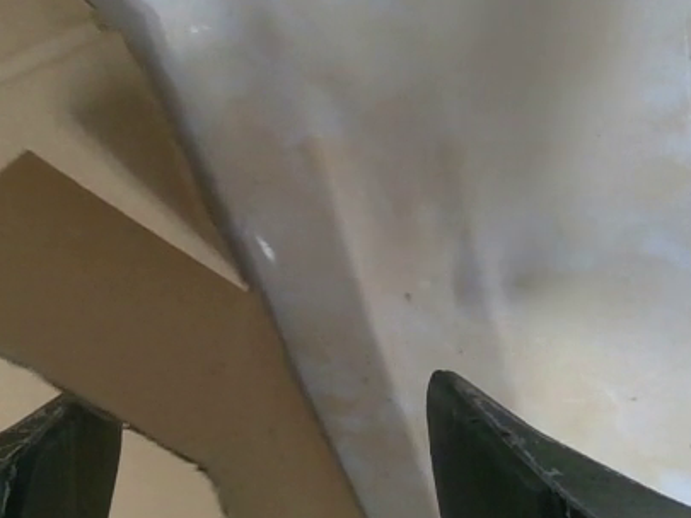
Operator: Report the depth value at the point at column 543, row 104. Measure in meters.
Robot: 0.141 meters
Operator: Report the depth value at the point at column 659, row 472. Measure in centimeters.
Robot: 17.7 centimeters
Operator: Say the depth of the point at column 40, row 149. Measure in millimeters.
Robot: 178 millimeters
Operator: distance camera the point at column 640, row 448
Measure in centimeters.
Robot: 17.5 centimeters
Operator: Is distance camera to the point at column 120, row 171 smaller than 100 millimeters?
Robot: no
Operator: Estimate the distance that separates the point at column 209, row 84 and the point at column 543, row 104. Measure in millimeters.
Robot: 69 millimeters
